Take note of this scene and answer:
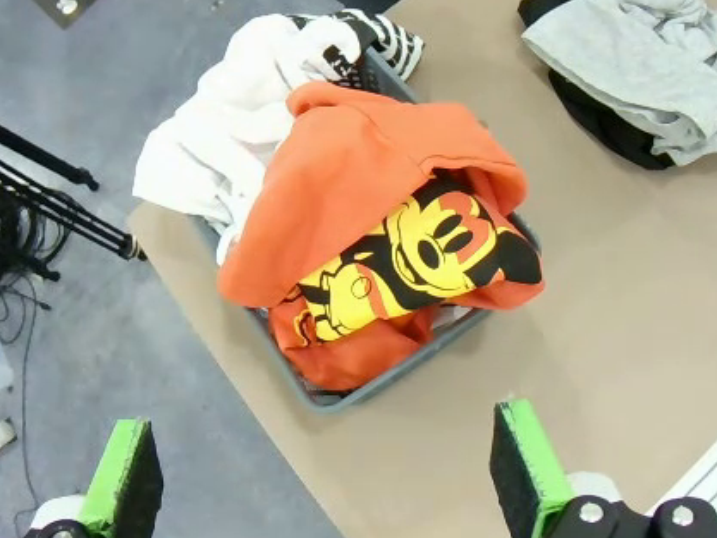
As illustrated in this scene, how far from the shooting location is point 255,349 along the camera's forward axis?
0.61m

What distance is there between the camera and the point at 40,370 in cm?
160.4

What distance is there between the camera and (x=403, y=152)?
1.247 feet

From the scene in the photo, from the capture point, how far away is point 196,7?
72.74 inches

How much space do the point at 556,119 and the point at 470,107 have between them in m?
0.09

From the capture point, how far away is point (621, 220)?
0.59 metres

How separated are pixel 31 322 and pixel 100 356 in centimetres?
27.2

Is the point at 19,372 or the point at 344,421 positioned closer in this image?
the point at 344,421

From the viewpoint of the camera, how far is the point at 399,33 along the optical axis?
59.6 centimetres

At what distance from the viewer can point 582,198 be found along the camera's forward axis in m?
0.60

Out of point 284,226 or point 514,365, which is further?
point 514,365

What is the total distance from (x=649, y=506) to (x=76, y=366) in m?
1.50

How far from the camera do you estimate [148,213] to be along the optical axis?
0.67 metres

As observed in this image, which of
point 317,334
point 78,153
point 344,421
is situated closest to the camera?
point 317,334

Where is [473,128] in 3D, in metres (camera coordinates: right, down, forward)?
(0.079, -0.095, 0.412)

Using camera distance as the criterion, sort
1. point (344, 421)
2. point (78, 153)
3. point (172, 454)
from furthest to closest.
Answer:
point (78, 153)
point (172, 454)
point (344, 421)

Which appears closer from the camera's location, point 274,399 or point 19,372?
point 274,399

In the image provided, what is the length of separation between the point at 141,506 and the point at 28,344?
177.2cm

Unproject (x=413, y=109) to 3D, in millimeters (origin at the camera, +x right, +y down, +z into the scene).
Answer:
(39, -110, 418)

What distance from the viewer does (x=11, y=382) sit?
160.4cm

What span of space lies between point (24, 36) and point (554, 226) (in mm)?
2141

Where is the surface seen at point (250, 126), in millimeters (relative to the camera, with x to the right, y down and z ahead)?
(-97, -128, 544)

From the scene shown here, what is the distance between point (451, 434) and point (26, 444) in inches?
57.65
